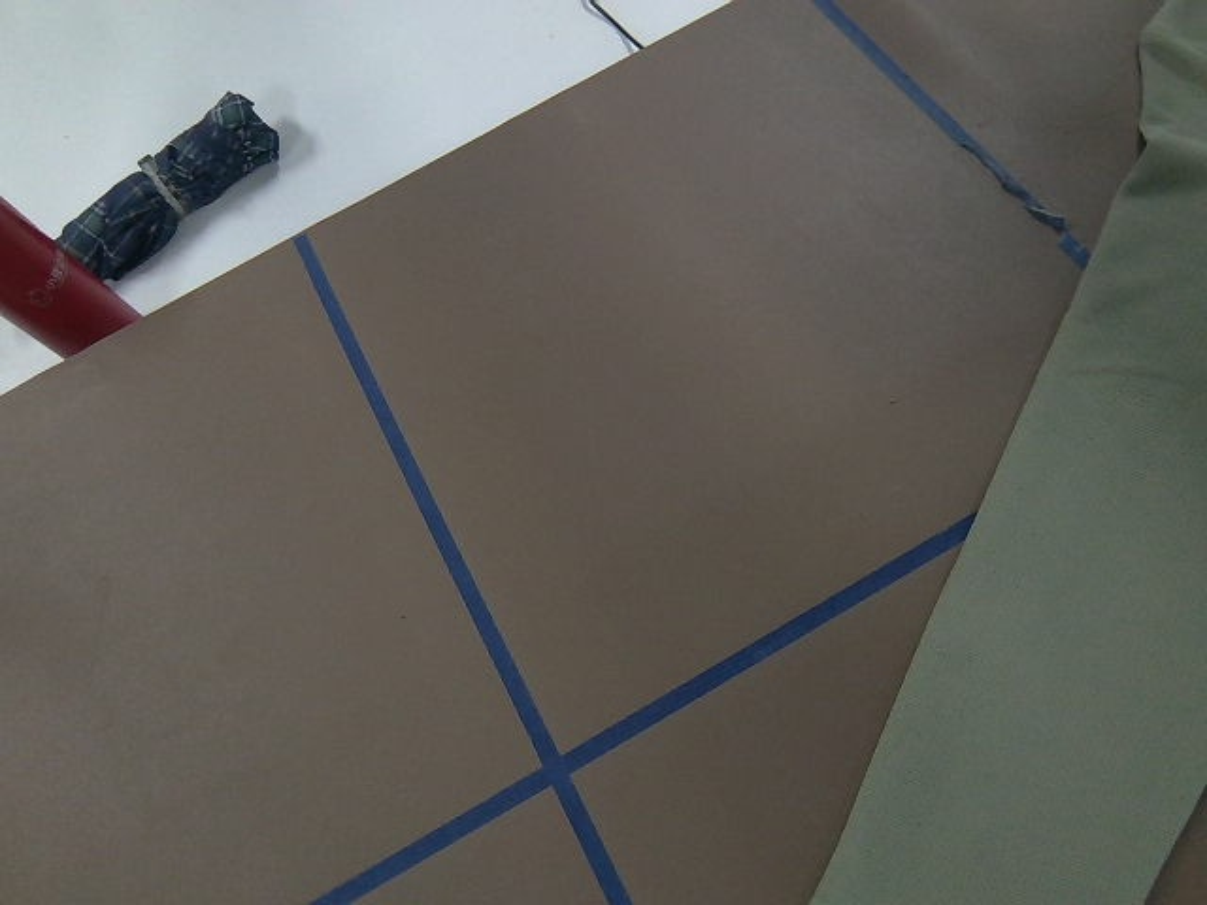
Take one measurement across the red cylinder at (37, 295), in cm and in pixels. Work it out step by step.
True size ≈ 6.1 cm
Opposite edges: (15, 323), (71, 256)
Apparent size = √((71 - 15)² + (323 - 256)²) = 87 px
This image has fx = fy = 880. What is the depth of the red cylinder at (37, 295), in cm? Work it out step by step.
Depth = focal length · true size / apparent size = 880 · 6.1 / 87 = 61.7 cm
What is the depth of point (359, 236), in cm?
59.6
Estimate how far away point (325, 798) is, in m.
0.46
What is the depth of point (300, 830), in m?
0.45
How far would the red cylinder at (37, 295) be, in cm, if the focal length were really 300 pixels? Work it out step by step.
Depth = focal length · true size / apparent size = 300 · 6.1 / 87 = 21.0 cm
